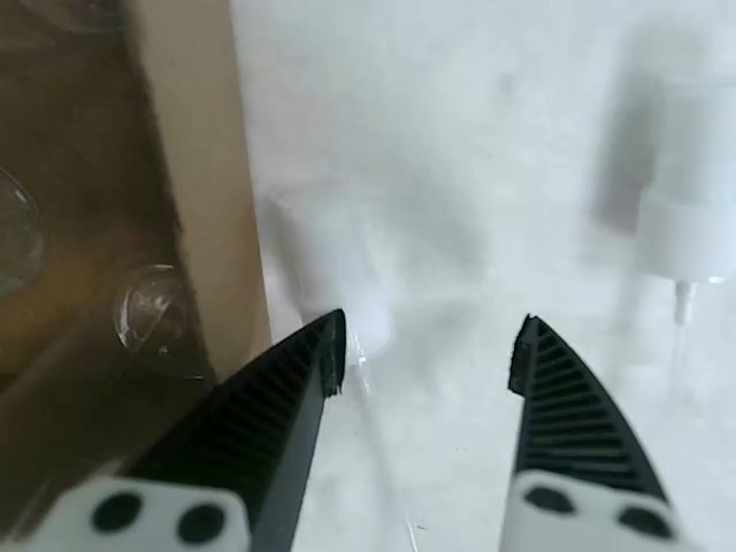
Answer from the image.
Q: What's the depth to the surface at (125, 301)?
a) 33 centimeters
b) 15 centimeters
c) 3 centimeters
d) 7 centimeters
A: b
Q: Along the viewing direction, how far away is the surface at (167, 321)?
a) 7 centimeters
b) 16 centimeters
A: b
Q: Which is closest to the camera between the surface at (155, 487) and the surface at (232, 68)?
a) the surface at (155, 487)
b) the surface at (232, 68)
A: a
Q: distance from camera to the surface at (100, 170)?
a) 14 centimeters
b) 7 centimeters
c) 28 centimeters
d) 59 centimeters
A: a
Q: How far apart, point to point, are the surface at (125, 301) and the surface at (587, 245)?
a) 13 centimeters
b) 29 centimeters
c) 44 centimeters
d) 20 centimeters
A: a
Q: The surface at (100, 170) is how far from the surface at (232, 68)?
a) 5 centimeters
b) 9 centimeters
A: a
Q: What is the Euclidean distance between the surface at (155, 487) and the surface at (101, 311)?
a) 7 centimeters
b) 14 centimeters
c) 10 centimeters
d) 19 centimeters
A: c
